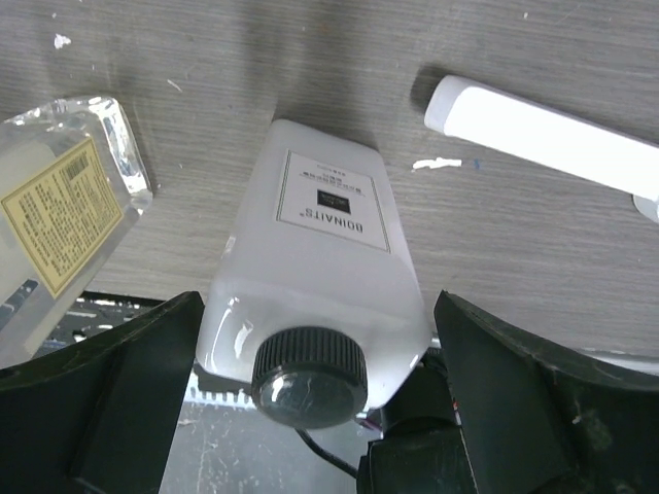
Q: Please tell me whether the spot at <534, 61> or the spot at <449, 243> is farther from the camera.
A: the spot at <449, 243>
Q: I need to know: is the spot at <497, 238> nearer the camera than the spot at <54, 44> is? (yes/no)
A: no
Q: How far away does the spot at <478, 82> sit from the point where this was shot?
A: about 22.6 cm
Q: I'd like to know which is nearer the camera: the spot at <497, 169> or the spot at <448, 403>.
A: the spot at <497, 169>
